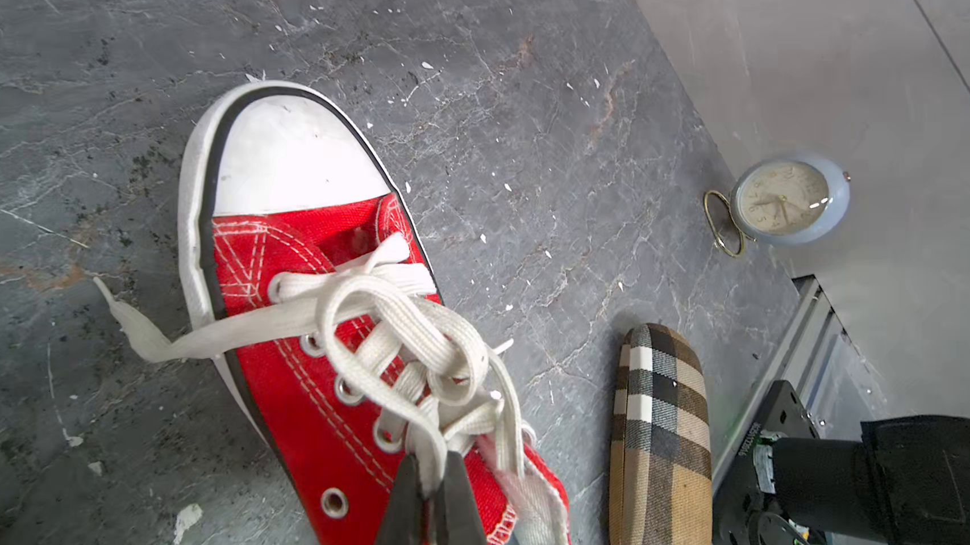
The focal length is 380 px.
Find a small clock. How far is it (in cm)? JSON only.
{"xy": [784, 199], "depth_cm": 37.7}
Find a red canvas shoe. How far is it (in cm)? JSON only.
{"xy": [300, 271], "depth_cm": 12.5}
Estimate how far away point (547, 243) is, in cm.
29.2
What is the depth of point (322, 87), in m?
0.237
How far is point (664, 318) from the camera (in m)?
0.332
